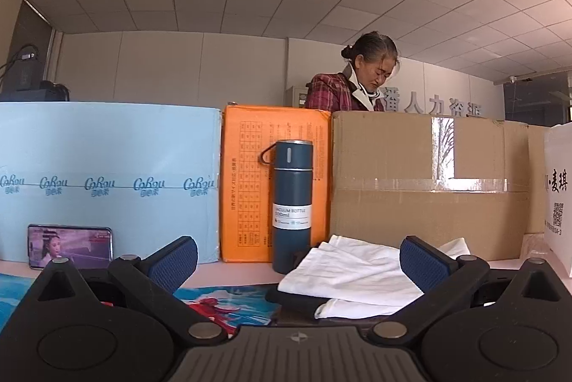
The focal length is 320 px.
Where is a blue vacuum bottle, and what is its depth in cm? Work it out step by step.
Location: (292, 209)
Opposite edges: (273, 206), (311, 207)
Size in pixels = √((311 - 273)² + (207 - 206)²) = 38 px
Real size ≈ 6.4 cm
Depth = focal length × real size / size in pixels = 320 × 6.4 / 38 = 53.9 cm
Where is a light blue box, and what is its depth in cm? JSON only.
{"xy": [133, 169], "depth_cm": 48.3}
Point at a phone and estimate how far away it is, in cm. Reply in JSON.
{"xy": [88, 247], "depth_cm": 42.7}
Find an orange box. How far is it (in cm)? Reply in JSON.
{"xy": [252, 129], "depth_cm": 57.3}
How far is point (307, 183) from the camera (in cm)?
52.6
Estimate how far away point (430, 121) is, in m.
0.56
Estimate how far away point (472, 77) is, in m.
5.14
